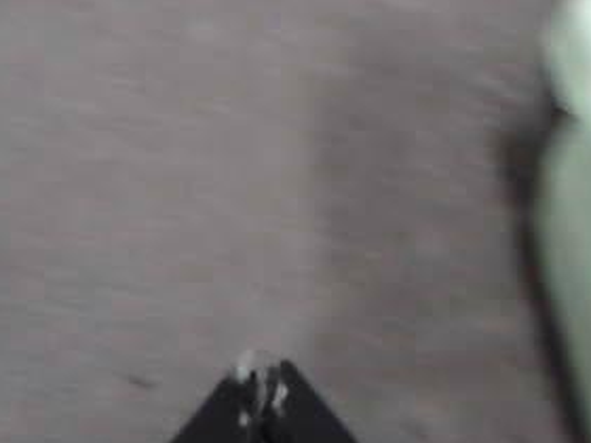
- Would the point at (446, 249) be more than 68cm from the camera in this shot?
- no
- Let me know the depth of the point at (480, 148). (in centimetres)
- I'd say 36.5cm.
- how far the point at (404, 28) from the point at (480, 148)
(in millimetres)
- It comes to 91mm.
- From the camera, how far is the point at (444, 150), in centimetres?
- 36.0cm from the camera.
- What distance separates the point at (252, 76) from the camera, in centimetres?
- Approximately 38.1cm.
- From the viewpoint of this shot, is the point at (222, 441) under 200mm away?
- yes
